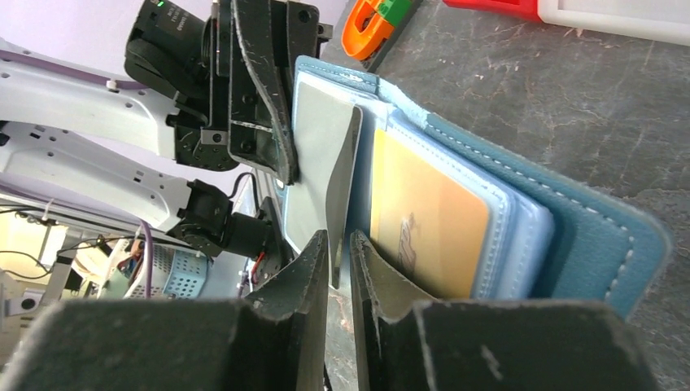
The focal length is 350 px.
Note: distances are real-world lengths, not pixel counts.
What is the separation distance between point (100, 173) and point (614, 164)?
1.567 ft

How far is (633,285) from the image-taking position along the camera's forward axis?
0.211 ft

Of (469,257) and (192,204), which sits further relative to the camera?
(192,204)

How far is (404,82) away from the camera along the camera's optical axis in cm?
37.7

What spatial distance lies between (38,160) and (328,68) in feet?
1.28

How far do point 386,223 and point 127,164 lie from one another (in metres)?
0.42

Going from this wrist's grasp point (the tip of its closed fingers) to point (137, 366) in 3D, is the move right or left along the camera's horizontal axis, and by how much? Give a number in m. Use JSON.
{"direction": "left", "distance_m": 0.016}

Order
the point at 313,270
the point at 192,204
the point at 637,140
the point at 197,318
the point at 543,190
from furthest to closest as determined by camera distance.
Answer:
the point at 192,204
the point at 637,140
the point at 313,270
the point at 543,190
the point at 197,318

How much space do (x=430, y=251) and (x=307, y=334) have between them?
1.80 inches

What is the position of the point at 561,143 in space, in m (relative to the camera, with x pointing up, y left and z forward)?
(0.031, -0.128, 0.204)

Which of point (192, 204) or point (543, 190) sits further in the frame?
point (192, 204)

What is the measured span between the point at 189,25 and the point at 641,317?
1.094ft

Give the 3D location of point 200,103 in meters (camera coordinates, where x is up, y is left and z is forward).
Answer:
(0.082, 0.127, 0.311)

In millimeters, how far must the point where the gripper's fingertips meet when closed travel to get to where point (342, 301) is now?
208

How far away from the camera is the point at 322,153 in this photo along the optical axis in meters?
0.15

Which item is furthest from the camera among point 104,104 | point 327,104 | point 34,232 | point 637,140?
point 34,232

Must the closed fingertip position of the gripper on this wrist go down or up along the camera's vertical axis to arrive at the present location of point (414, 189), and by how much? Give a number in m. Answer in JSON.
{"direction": "up", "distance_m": 0.019}

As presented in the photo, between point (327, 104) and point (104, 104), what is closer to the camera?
point (327, 104)

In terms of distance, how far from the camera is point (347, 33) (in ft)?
1.63

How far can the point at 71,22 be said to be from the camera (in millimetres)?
599

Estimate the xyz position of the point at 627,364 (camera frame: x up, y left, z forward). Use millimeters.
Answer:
(-15, -25, 31)

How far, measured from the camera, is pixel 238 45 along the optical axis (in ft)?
0.71

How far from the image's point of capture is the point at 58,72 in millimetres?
311

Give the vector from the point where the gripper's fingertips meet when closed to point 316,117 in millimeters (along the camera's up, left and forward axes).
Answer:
(52, 10, 6)

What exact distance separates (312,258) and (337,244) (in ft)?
0.14

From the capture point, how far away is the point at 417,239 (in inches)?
4.29

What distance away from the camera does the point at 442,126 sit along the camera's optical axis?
102 millimetres
